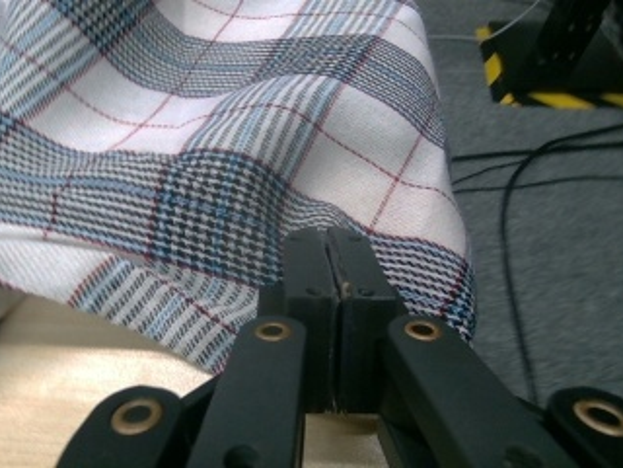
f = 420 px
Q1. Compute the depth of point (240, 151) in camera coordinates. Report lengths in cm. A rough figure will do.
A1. 13 cm.

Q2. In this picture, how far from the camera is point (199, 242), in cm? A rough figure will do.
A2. 12 cm.

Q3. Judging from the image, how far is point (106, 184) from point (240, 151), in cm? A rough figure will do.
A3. 4 cm.

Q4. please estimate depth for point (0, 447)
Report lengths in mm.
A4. 95 mm.

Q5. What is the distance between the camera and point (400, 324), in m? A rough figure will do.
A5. 0.07 m.

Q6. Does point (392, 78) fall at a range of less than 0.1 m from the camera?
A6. No.

